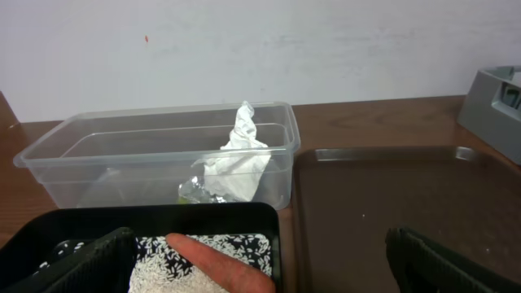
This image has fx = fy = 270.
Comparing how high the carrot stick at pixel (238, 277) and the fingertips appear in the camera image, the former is lower.
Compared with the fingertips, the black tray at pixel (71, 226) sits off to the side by 220 millimetres to the left.
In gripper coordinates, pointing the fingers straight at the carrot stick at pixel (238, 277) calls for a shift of 21 millimetres to the left and 133 millimetres down.
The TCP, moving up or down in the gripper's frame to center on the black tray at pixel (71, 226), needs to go 143 millimetres down.
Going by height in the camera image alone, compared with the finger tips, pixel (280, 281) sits lower.
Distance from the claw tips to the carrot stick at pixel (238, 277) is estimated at 161 millimetres.
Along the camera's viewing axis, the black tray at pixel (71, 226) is 301 millimetres out.
